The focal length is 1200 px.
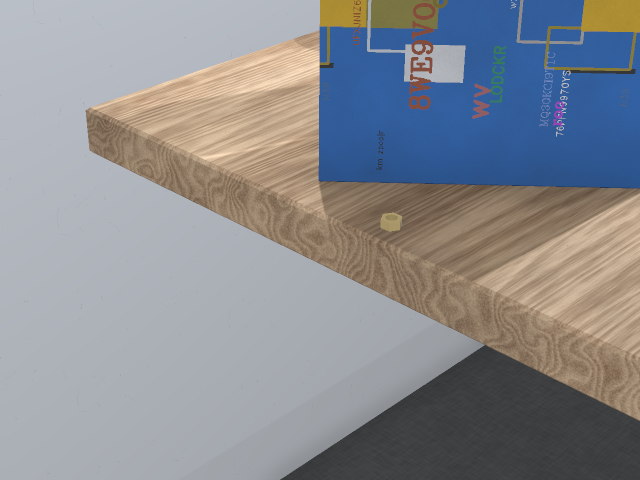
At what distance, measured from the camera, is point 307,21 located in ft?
3.99

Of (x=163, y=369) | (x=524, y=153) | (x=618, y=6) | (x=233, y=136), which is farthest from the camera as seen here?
(x=163, y=369)

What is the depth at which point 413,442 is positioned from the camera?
1526 mm

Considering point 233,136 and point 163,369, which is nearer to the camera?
point 233,136

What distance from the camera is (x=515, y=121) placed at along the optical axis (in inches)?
24.01

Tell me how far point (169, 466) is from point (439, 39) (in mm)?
818

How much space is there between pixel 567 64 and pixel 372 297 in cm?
89.2

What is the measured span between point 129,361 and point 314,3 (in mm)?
404

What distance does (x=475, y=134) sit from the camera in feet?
2.02

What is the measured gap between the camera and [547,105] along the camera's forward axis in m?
0.60

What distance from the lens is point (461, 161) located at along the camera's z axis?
0.62 metres

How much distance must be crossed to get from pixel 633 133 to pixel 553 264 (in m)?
0.10

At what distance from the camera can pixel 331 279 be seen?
4.582 ft

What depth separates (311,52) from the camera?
801 millimetres

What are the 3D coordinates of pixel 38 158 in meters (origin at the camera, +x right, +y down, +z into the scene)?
(-0.241, -0.070, 1.029)

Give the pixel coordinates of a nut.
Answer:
[391,222]

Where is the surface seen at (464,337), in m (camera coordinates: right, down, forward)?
(0.201, 0.135, 1.669)
